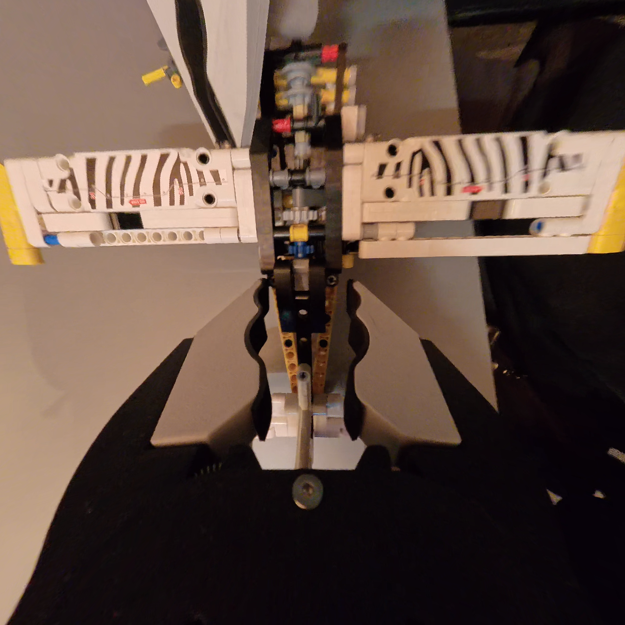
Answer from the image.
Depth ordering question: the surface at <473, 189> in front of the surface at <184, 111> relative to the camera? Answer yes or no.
yes

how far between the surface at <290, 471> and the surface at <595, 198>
The distance is about 16.0 cm.

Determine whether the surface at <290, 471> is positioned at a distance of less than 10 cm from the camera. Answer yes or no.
yes

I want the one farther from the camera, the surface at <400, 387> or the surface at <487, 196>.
Probably the surface at <487, 196>.

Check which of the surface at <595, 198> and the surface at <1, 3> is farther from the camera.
The farther one is the surface at <1, 3>.

